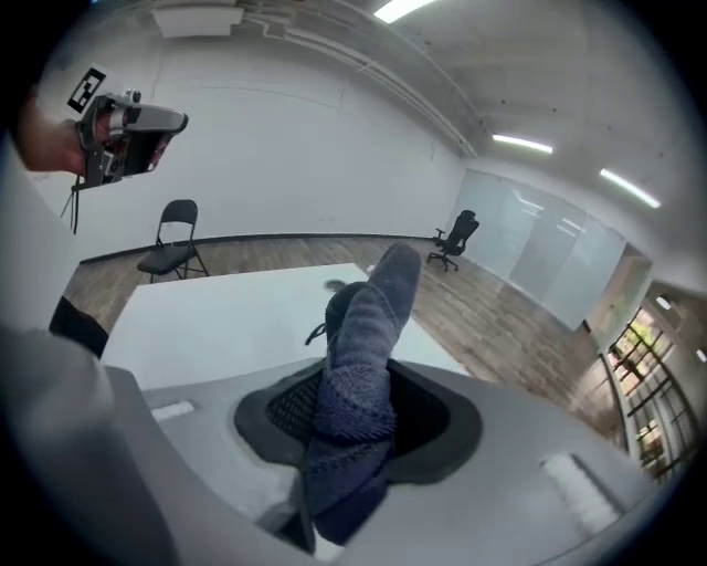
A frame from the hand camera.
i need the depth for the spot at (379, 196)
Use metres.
2.92 metres
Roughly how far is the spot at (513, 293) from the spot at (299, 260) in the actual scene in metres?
3.93 metres
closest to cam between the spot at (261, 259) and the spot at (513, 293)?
the spot at (261, 259)
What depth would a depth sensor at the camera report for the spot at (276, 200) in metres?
2.13 metres
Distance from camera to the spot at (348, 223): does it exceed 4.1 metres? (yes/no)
no
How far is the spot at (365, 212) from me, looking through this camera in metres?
2.98 metres
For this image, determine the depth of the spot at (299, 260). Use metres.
2.03 metres
